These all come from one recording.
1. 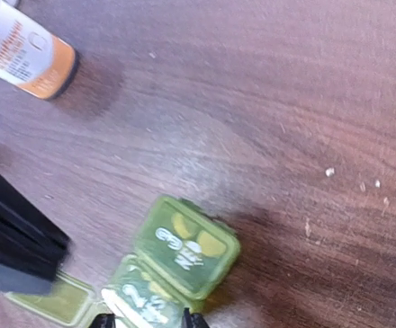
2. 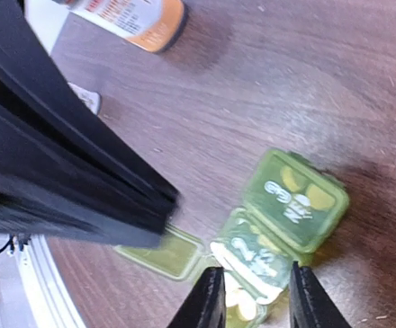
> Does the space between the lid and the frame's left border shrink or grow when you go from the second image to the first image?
shrink
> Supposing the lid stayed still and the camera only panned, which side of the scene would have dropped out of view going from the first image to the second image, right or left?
right
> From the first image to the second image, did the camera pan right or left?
left
